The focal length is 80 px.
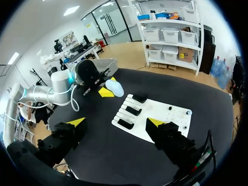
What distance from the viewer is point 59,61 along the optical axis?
2655 mm

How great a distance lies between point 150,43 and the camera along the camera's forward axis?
125.7cm

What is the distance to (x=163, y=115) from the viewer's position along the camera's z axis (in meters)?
0.26

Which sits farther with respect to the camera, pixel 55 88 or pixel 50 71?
pixel 50 71

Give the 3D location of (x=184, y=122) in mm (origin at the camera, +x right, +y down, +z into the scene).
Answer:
(232, 114, 209)

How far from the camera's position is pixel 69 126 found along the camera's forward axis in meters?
0.07

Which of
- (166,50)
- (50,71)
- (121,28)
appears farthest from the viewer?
(121,28)

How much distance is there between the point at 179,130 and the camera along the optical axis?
0.20 m

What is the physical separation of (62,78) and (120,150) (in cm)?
37.8

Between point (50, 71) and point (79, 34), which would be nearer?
point (50, 71)

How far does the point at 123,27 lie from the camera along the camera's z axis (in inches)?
112.05

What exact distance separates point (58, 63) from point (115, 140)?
3.78 m

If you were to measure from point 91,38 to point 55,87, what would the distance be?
17.040 feet

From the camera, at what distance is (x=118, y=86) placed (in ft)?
0.68

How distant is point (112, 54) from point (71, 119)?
9.358ft

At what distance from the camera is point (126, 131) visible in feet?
0.91

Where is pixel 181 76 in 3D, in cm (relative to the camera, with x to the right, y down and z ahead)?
(119.7, -27.4, 121.3)

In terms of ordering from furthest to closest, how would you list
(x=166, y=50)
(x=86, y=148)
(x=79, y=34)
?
1. (x=79, y=34)
2. (x=166, y=50)
3. (x=86, y=148)

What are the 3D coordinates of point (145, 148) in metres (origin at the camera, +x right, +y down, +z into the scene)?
(0.086, 0.194, 0.213)

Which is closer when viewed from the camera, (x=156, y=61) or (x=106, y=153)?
(x=106, y=153)

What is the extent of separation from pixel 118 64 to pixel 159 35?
1.35 metres

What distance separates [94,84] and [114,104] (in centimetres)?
15.2

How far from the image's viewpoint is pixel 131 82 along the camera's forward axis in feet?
1.45
